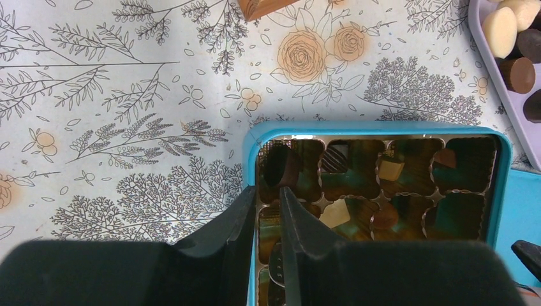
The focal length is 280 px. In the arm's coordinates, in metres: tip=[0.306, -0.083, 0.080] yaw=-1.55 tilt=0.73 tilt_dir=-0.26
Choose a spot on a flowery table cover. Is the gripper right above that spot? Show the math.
Flowery table cover: pixel (143, 80)
Where the gripper would land: (247, 164)
Error right in the picture ≈ -0.072 m
Error up in the picture ≈ 0.063 m
Picture right, in the arm's axes = (cos(yaw), sin(yaw)) = (cos(-1.55), sin(-1.55)) = (0.021, -1.000)
Picture up, in the arm's axes = (-sin(yaw), cos(yaw)) = (1.000, 0.021)
Move = error right * picture right + error up * picture up = -0.072 * (0.021, -1.000) + 0.063 * (1.000, 0.021) = (0.061, 0.073) m
Goal = tip + move = (0.306, -0.083) + (0.061, 0.073) = (0.367, -0.010) m
Length of the move = sqrt(0.061^2 + 0.073^2) = 0.095 m
Lined up (within 0.02 m)? 0.095 >= 0.02, so no
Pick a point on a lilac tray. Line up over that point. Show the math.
Lilac tray: pixel (524, 127)
Where the gripper would land: (247, 164)
Error right in the picture ≈ 0.275 m
Error up in the picture ≈ 0.026 m
Picture right, in the arm's axes = (cos(yaw), sin(yaw)) = (cos(-1.55), sin(-1.55)) = (0.021, -1.000)
Picture up, in the arm's axes = (-sin(yaw), cos(yaw)) = (1.000, 0.021)
Move = error right * picture right + error up * picture up = 0.275 * (0.021, -1.000) + 0.026 * (1.000, 0.021) = (0.032, -0.274) m
Goal = tip + move = (0.306, -0.083) + (0.032, -0.274) = (0.338, -0.357) m
Length of the move = sqrt(0.032^2 + (-0.274)^2) = 0.276 m
Lined up before moving (within 0.02 m)? 0.276 >= 0.02, so no
